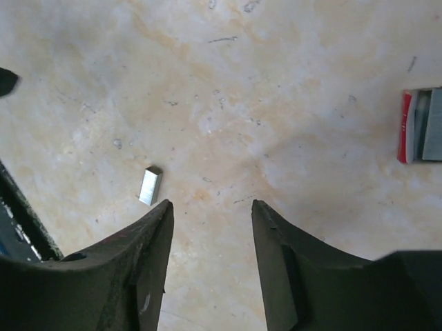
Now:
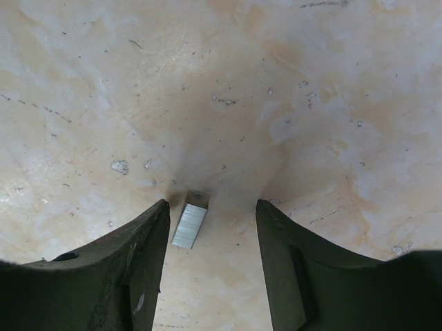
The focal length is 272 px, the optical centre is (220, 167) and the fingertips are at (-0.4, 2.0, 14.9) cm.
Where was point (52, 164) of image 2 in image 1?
[85, 138]
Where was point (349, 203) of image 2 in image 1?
[261, 189]
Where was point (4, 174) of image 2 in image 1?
[64, 143]
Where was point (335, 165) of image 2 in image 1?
[246, 155]
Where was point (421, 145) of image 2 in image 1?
[311, 142]
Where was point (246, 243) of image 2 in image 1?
[191, 213]
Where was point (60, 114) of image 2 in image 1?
[90, 107]
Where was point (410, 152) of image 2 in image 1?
[302, 149]
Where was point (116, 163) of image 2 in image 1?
[115, 141]
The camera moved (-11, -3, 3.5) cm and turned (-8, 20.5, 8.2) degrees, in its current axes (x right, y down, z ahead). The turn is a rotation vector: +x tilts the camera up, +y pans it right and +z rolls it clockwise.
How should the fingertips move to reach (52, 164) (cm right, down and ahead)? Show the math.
Same point in image 1: (85, 138)
Lens distortion: small
Without the rotation = (85, 138) rotated by (8, -20.5, -8.2) degrees = (-84, 118)
Disparity in x = -84 - 52 = -136 px
Pixels from centre = -84 - 220 = -304 px
Depth = (focal length · move right - pixels from centre · move ahead) / disparity = (272 · (-11) - (-304) · 3.5) / (-136) = (-2992 - (-1064)) / (-136) = -1928 / (-136) = 14.2 cm
Right of the camera = (x - centre x) · depth / focal length = (52 - 220) · 14.2 / 272 = -8.8 cm
Down from the camera = (y - centre y) · depth / focal length = (164 - 167) · 14.2 / 272 = -0.2 cm
From the fingertips = (right, down, depth) - fingertips = (-8.8, -0.2, 14.2) - (-0.4, 2.0, 14.9) = (-8.4, -2.2, -0.7) cm
If I closed now, would that point be between the fingertips? no
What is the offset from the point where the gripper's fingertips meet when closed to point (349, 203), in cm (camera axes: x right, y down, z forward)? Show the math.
Same point in image 1: (261, 189)
Lens distortion: small
Without the rotation = (261, 189) rotated by (8, -20.5, -8.2) degrees = (163, 152)
Disparity in x = 163 - 349 = -186 px
Pixels from centre = 163 - 220 = -57 px
Depth = (focal length · move right - pixels from centre · move ahead) / disparity = (272 · (-11) - (-57) · 3.5) / (-186) = (-2992 - (-199.5)) / (-186) = -2792.5 / (-186) = 15.0 cm
Right of the camera = (x - centre x) · depth / focal length = (349 - 220) · 15.0 / 272 = 7.1 cm
Down from the camera = (y - centre y) · depth / focal length = (203 - 167) · 15.0 / 272 = 2.0 cm
From the fingertips = (right, down, depth) - fingertips = (7.1, 2.0, 15.0) - (-0.4, 2.0, 14.9) = (7.5, 0.0, 0.1) cm
If I closed now, would that point be between the fingertips? no
